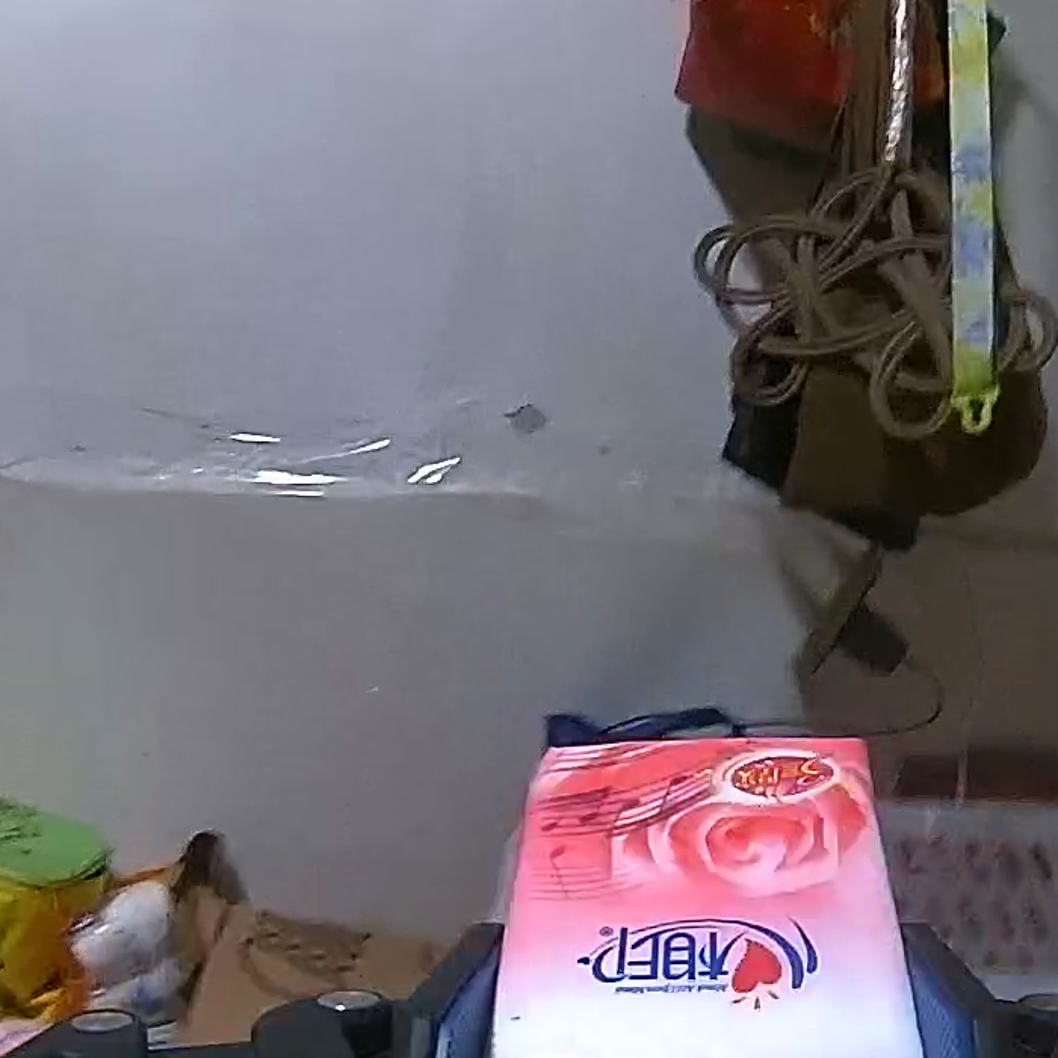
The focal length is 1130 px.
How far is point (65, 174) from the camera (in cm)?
91.5
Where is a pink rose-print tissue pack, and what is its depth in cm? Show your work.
Position in the image: (702, 975)
Edge pixels: (499, 969), (906, 969)
Span in pixels = 906 - 499 = 407 px
True span ≈ 4.8 cm
Depth = focal length × true span / span in pixels = 1130 × 4.8 / 407 = 13.3 cm
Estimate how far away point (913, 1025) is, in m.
0.121
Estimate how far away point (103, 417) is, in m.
0.971
